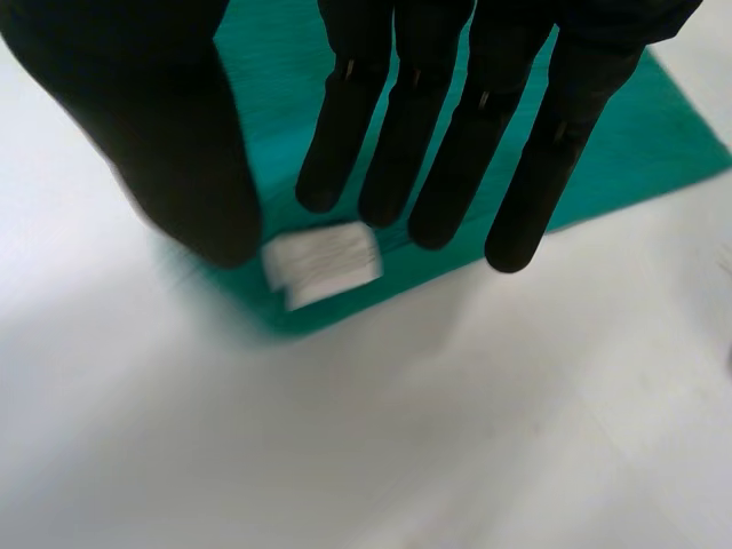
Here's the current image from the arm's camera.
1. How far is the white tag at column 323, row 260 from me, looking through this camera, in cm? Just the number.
18.8
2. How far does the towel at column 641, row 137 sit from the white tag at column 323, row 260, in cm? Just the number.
24.7
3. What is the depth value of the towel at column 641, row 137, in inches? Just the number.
11.8
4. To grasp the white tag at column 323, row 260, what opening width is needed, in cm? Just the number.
3.0
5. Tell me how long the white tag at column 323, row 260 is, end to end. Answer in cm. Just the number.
5.2
